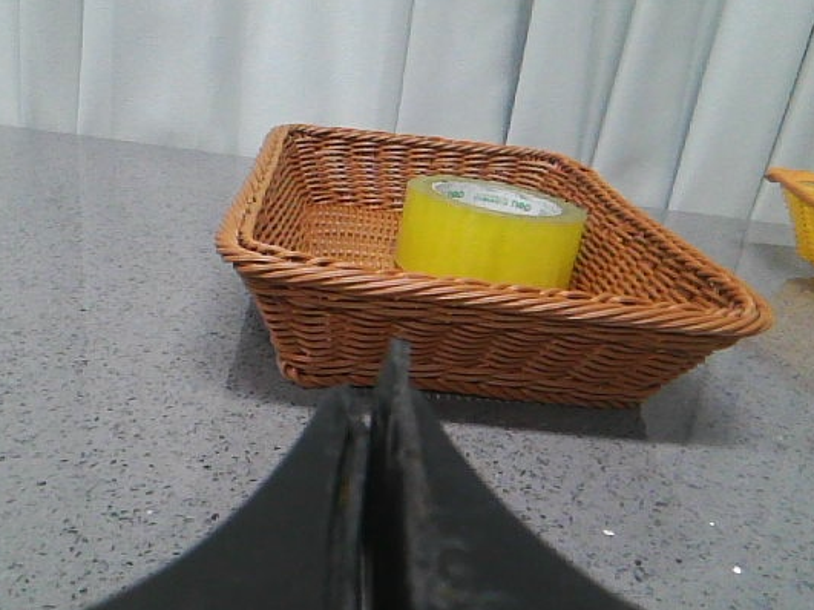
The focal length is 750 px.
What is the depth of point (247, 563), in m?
0.069
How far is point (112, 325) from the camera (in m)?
0.371
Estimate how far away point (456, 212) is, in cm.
41.8
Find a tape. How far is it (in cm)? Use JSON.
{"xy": [479, 229], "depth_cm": 41.4}
